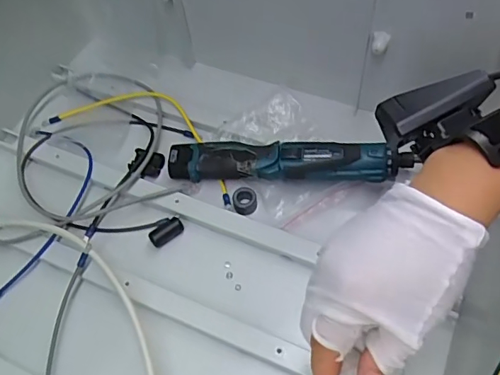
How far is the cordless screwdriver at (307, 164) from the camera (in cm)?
57.1
